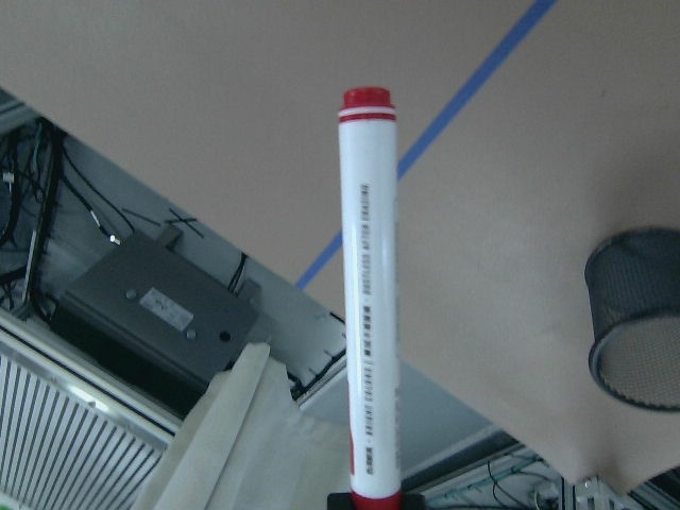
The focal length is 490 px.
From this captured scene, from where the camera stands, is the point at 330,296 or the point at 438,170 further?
the point at 330,296

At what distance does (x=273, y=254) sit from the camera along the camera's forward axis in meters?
0.479

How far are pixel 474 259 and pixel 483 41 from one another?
0.577 ft

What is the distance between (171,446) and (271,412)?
202 mm

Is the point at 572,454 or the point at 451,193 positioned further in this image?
the point at 572,454

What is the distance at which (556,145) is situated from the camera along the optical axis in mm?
343

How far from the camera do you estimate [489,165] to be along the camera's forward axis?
36.6cm

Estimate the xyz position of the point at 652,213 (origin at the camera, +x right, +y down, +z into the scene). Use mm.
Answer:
(223, -31, 351)

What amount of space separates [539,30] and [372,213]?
25.5 centimetres

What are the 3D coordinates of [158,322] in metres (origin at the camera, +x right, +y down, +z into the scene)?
(-0.472, 0.171, 1.286)

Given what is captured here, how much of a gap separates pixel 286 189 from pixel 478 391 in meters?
0.289

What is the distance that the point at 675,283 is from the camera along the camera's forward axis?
0.307 m

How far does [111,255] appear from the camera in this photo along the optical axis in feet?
4.344

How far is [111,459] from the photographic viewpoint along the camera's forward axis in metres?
1.023

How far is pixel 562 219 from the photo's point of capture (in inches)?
14.76

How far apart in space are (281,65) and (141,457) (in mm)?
889

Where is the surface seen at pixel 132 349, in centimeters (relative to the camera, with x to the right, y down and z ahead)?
(-51.6, 22.9, 122.5)

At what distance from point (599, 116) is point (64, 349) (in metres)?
0.963

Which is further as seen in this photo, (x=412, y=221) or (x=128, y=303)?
(x=128, y=303)

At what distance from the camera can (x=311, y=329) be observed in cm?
162.6

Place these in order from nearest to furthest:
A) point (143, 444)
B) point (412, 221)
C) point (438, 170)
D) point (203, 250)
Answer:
point (438, 170) < point (412, 221) < point (143, 444) < point (203, 250)

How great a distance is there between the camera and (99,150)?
468 millimetres

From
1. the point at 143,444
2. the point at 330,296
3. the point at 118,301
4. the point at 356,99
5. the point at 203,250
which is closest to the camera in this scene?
the point at 356,99
